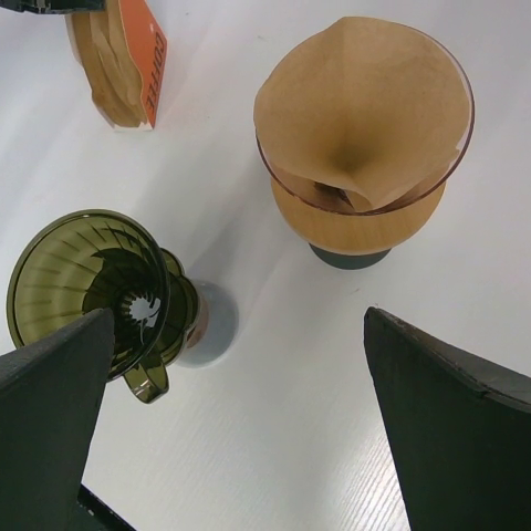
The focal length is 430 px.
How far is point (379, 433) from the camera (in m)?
0.389
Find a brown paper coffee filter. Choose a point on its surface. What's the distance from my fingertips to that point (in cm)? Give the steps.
Where the fingertips would meet: at (237, 317), depth ≈ 14.9 cm
Brown paper coffee filter: at (364, 107), depth ≈ 27.2 cm
Forward = object depth − fingertip depth = 27.2 − 14.9 = 12.3 cm
Right of the fingertips ≈ 7.9 cm
Down from the fingertips ≈ -11.8 cm
Distance = √(forward² + right² + down²) = √(12.3² + 7.9² + (-11.8)²) = 18.8 cm
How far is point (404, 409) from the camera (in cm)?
11.3
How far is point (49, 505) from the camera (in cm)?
9.9
